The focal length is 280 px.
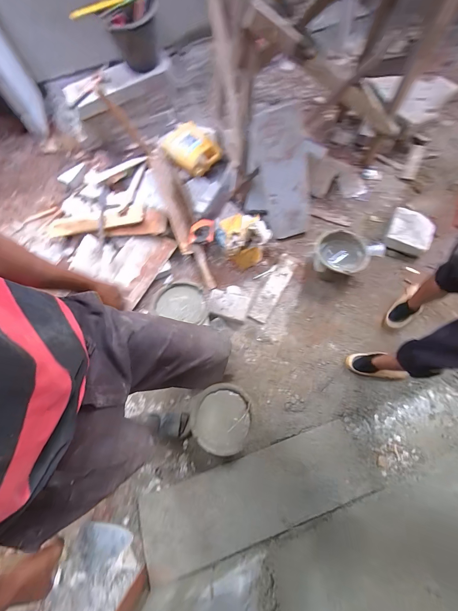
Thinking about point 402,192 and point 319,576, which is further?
point 402,192

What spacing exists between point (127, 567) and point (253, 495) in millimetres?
592

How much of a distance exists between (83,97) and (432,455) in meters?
2.531

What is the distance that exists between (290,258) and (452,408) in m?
1.045

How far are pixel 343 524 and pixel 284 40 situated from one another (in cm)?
173.6

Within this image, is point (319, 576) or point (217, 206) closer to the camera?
point (319, 576)

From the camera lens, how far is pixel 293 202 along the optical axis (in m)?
1.542

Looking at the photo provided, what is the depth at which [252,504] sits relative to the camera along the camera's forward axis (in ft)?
3.708

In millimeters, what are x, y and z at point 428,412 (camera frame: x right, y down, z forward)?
(903, 487, 1279)

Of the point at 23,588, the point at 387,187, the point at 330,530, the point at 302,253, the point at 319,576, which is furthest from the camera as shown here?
the point at 387,187

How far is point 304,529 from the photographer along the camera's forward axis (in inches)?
42.71

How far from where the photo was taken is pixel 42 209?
1.789 m

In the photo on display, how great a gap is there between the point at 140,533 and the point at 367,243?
5.971ft

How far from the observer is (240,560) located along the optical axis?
1037mm

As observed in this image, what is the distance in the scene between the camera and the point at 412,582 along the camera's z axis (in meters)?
0.634

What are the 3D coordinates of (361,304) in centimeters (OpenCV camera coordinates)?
(70.3, -0.5, 149.6)

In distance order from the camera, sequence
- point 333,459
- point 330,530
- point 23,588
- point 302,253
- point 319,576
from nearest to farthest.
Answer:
point 23,588 → point 319,576 → point 330,530 → point 333,459 → point 302,253

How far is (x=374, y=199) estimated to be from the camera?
70.66 inches

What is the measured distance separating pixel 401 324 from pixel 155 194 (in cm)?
152.2

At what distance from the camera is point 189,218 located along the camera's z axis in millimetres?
1620

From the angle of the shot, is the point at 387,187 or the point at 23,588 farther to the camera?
the point at 387,187

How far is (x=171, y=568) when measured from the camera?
1114 millimetres

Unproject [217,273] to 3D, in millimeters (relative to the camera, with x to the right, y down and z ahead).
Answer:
(-67, -184, 1600)
